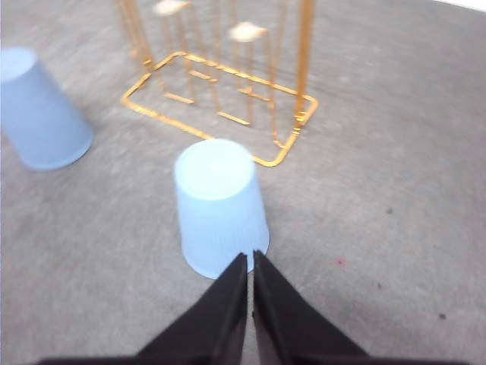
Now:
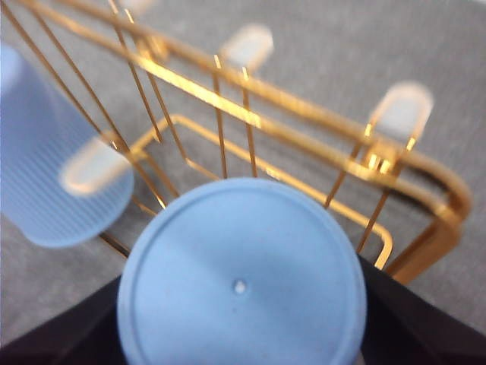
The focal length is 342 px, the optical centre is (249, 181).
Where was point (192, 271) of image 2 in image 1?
moved
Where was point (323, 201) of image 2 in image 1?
[278, 87]
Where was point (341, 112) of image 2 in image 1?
[287, 47]
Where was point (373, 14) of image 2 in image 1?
out of view
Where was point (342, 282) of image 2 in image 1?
moved
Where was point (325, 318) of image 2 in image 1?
moved
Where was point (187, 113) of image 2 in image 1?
[189, 52]
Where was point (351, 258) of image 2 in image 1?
moved
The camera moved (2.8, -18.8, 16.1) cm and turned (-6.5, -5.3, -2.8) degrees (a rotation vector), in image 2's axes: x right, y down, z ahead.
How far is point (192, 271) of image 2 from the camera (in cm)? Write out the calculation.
Same point in image 1: it moved, so can't triangulate
Depth: about 8.0 cm
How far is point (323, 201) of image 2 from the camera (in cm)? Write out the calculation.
Same point in image 1: (278, 87)
Lens distortion: small
Corrected for the turn = (278, 87) rotated by (6.5, 5.3, 2.8) degrees = (318, 45)
Disparity in y = 45 - 201 = -156 px
Pixels from centre = 45 - 181 = -136 px
Depth = (focal length * move down - pixels from centre * move ahead) / disparity = (342 * (-18.8) - (-136) * 16.1) / (-156) = (-6429.6 - (-2189.6)) / (-156) = -4240 / (-156) = 27.2 cm
